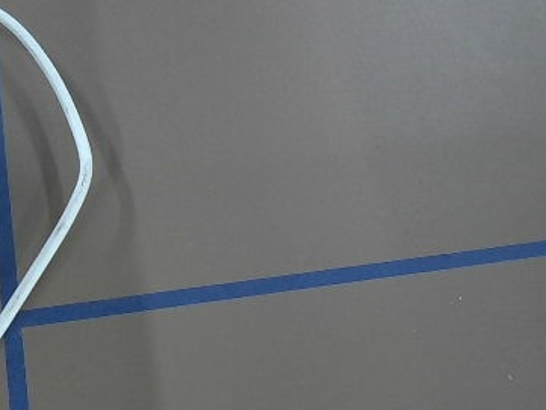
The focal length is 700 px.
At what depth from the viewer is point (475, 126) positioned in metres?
0.483

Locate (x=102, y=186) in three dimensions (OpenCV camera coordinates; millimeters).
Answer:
(-104, -11, 426)

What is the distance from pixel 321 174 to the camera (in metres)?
0.453

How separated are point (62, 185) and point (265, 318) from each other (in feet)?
0.479

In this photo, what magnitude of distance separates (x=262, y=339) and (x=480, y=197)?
6.86 inches

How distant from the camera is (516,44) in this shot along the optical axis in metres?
0.511

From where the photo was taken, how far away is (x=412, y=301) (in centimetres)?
43.5

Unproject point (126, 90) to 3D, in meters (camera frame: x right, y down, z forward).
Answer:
(-0.093, -0.072, 0.449)

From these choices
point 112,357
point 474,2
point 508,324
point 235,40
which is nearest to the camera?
point 112,357

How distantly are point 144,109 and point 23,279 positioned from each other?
5.20 inches

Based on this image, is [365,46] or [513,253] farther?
[365,46]

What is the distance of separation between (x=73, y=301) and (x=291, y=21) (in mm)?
236

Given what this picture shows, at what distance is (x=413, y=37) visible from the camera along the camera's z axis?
1.634ft

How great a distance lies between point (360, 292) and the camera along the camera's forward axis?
0.432 metres

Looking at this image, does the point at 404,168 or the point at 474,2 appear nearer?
the point at 404,168

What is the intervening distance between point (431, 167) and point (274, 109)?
0.110 metres

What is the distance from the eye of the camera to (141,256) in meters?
0.416

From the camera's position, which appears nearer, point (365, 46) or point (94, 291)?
point (94, 291)

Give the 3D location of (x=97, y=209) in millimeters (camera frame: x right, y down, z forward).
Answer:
(-106, 3, 421)

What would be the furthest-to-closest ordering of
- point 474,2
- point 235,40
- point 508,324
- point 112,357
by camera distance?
point 474,2
point 235,40
point 508,324
point 112,357

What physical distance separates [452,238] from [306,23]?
17.5cm

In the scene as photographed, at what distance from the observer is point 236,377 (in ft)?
1.321

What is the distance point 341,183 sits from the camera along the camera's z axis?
45.3 cm
